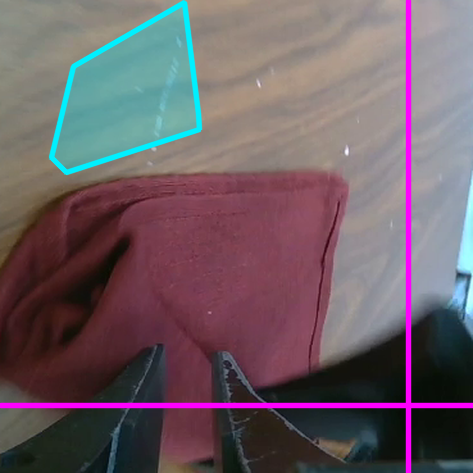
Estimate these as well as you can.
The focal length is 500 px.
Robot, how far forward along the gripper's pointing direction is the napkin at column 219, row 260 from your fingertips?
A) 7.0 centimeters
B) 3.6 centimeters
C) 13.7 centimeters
A
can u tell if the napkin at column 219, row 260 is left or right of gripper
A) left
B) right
B
